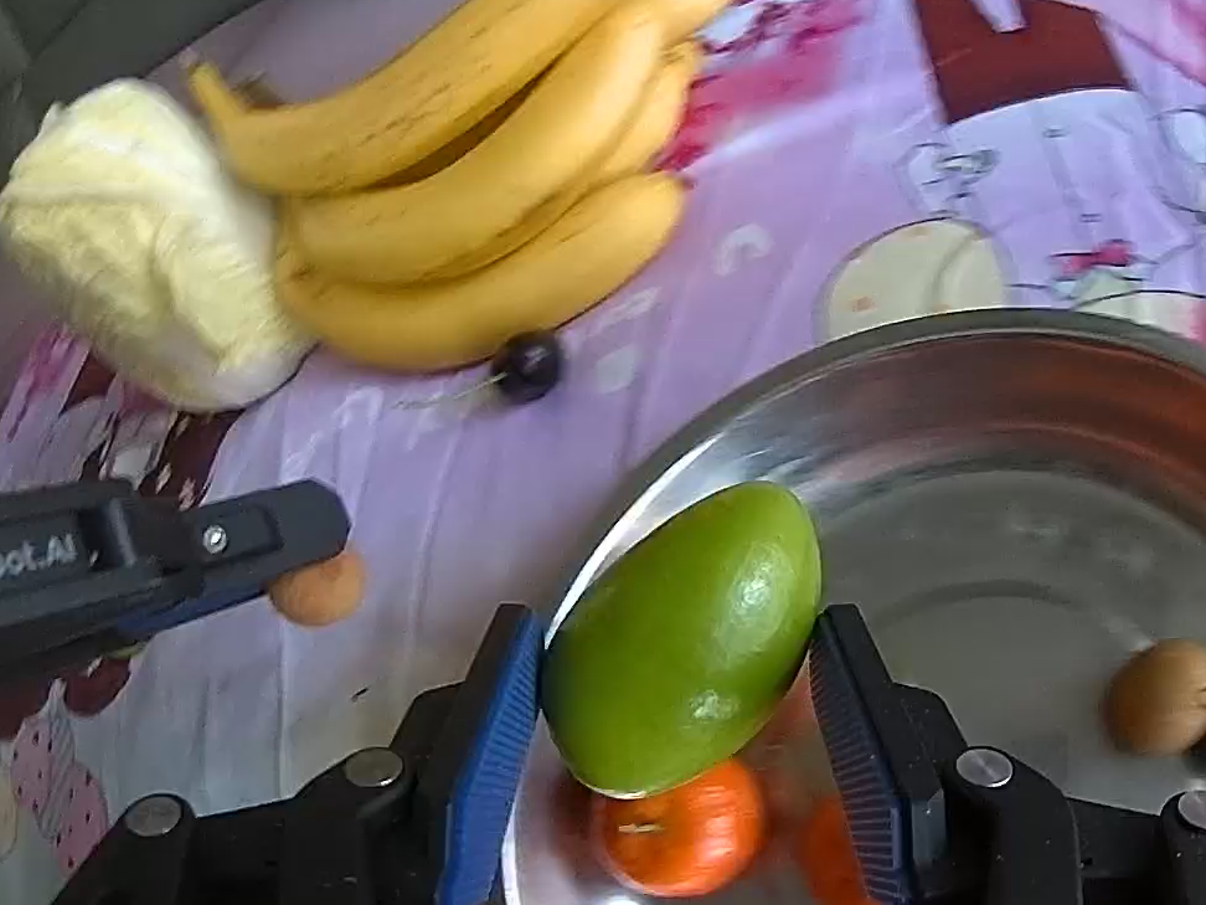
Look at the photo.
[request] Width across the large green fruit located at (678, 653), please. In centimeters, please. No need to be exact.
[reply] 3 centimeters
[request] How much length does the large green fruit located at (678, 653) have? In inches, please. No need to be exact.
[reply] 2 inches
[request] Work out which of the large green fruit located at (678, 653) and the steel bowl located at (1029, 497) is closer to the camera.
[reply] The large green fruit
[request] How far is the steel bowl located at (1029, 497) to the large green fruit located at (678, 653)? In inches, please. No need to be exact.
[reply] 5 inches
